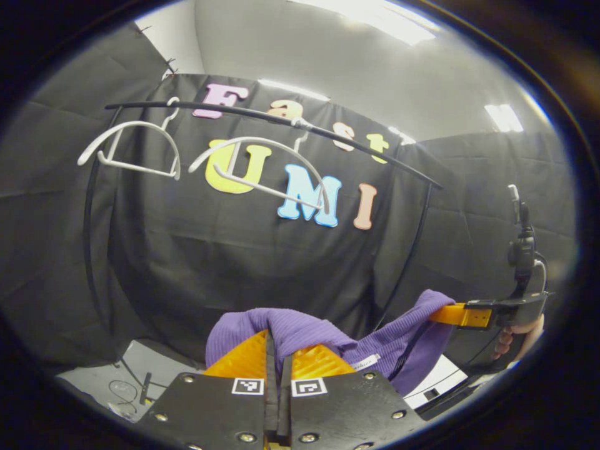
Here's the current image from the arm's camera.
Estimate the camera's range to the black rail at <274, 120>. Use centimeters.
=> 34.4
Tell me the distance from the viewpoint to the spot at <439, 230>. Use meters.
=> 1.065
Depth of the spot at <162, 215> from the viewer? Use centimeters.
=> 78.4
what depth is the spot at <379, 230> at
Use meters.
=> 1.151
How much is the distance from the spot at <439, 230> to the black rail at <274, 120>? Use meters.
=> 1.226
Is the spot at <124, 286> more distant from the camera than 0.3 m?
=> yes
